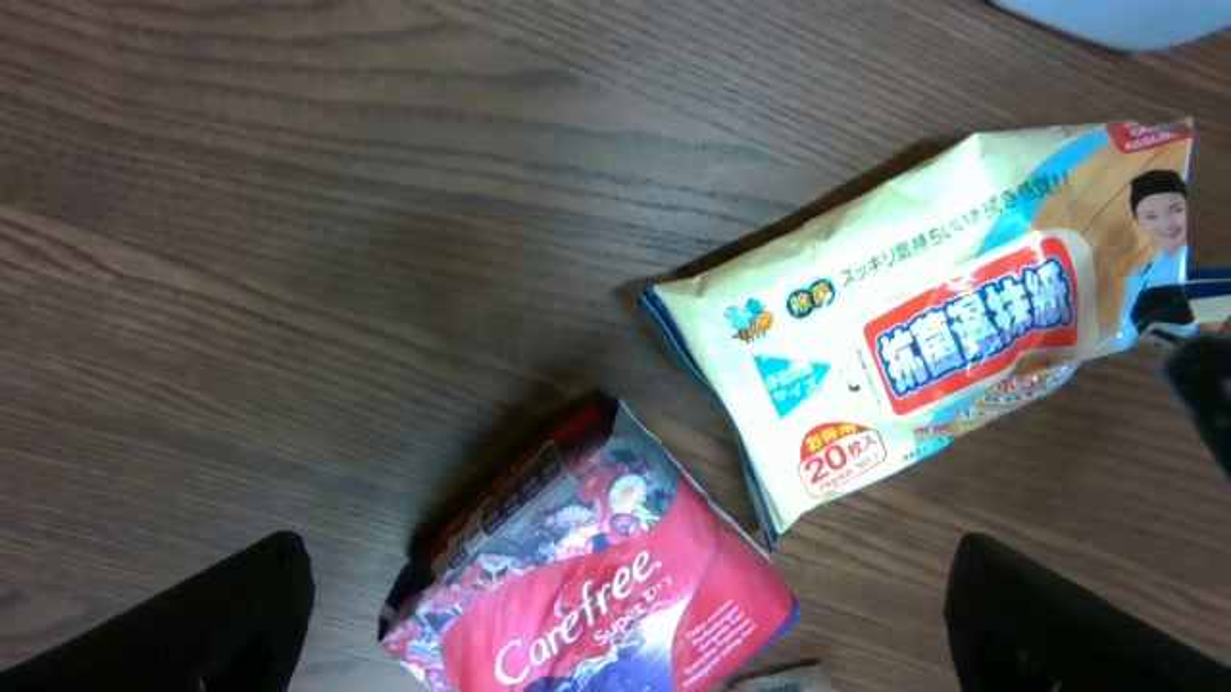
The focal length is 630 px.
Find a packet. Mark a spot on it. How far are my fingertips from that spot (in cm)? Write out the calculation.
Where the fingertips would meet: at (611, 568), depth ≈ 9.5 cm
Packet: at (920, 310), depth ≈ 24.3 cm
Forward = object depth − fingertip depth = 24.3 − 9.5 = 14.8 cm
Right of the fingertips ≈ 11.9 cm
Down from the fingertips ≈ -4.8 cm
Total distance = √(forward² + right² + down²) = √(14.8² + 11.9² + (-4.8)²) = 19.6 cm
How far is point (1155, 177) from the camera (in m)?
0.229
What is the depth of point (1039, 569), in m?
0.079
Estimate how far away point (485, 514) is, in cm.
23.4
